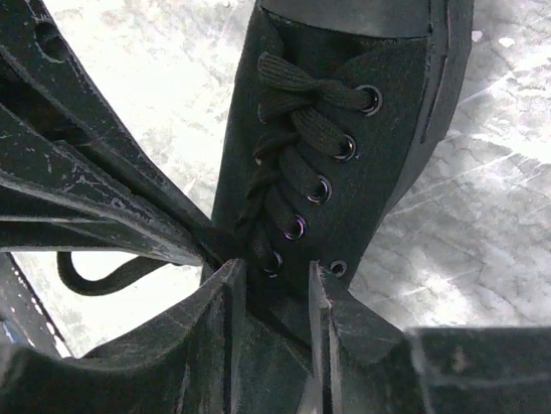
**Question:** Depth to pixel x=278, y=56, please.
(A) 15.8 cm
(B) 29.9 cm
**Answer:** A

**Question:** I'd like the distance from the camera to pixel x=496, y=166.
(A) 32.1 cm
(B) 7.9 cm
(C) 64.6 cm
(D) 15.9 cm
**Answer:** D

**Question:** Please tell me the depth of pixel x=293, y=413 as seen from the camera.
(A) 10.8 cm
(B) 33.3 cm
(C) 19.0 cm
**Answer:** C

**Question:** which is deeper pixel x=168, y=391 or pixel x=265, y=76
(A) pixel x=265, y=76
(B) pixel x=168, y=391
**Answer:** A

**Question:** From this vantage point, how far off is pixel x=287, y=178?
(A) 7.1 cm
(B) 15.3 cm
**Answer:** B

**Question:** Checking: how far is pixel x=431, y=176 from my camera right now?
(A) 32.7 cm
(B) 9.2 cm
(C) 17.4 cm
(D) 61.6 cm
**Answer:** C

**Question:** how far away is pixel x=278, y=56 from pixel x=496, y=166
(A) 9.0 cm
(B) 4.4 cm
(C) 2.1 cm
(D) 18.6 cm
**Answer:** A

